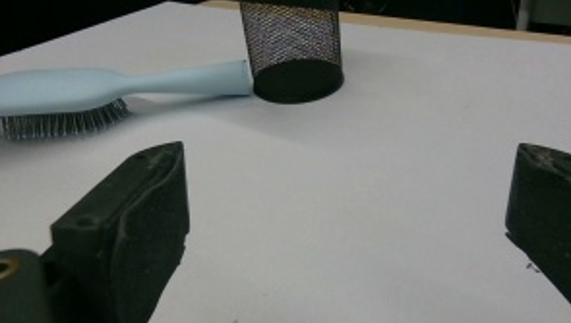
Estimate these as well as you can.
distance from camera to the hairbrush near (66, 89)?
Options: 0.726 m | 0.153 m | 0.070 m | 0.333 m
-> 0.333 m
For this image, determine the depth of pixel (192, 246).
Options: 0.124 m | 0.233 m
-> 0.233 m
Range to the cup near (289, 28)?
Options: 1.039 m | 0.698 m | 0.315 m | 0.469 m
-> 0.315 m
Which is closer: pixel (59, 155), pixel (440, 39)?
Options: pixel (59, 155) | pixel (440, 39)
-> pixel (59, 155)
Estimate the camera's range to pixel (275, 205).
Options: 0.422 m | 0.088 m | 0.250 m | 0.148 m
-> 0.250 m
